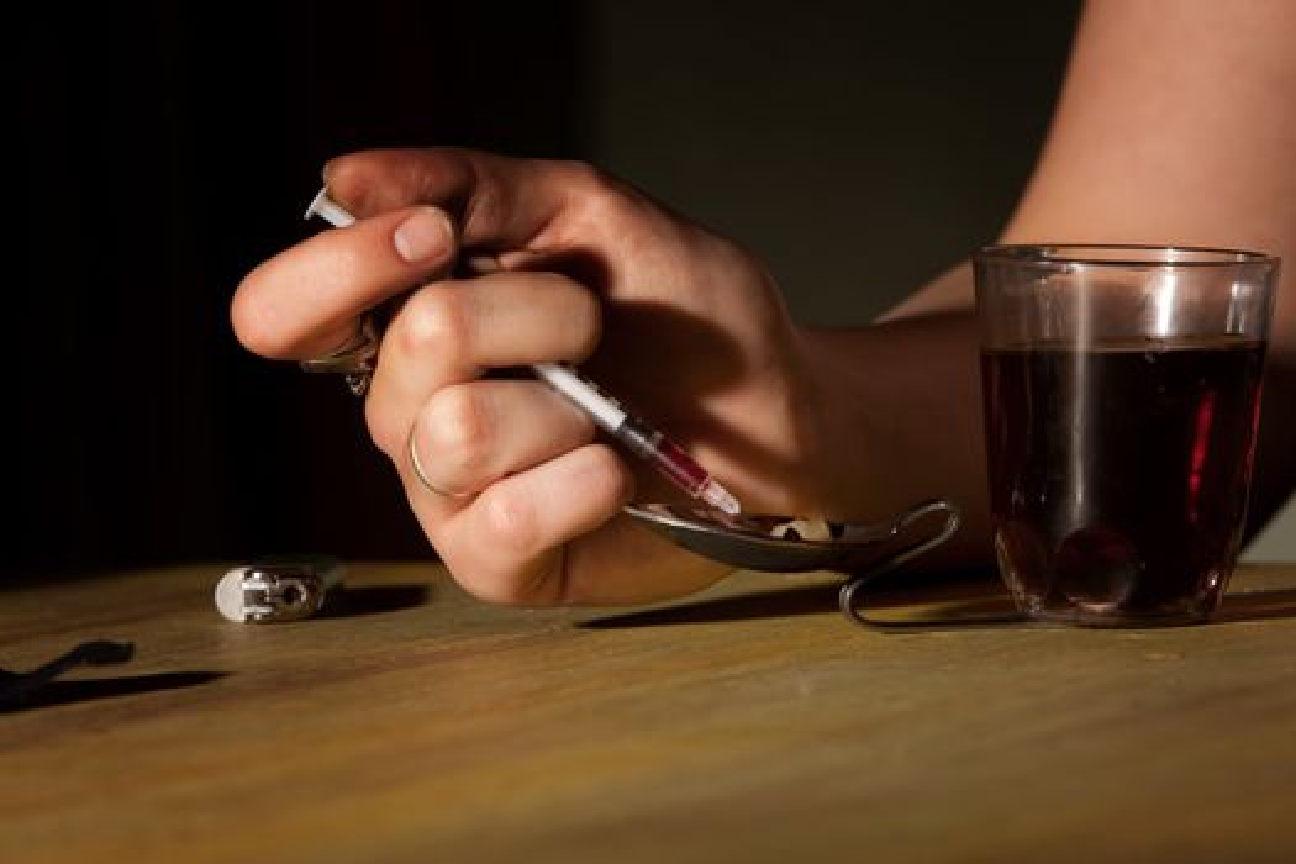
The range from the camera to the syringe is 744 millimeters.
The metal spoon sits 754 millimeters from the camera.
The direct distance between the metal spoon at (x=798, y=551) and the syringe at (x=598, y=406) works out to 56 millimeters.
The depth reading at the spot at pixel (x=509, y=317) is 729 millimeters.
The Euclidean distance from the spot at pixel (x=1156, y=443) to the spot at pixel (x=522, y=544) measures 142 millimeters.
